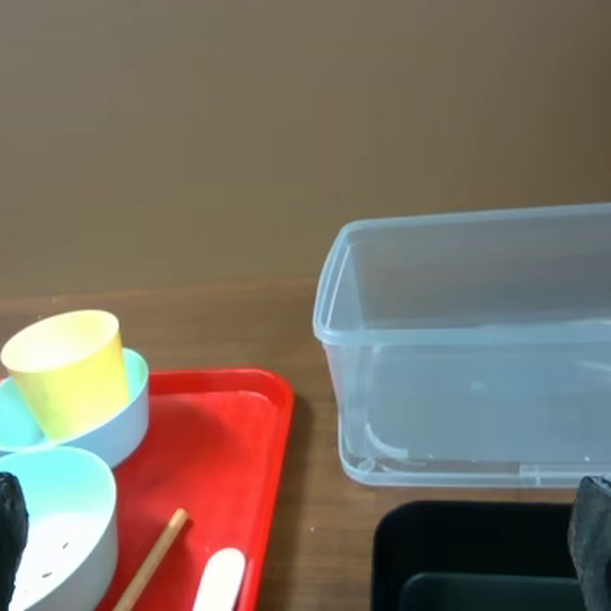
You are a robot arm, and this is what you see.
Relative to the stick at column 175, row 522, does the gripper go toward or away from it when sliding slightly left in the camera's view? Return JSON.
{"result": "toward"}

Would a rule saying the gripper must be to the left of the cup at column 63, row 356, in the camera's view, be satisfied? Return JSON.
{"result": "no"}

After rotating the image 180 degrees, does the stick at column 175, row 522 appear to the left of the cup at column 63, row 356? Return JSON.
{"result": "yes"}

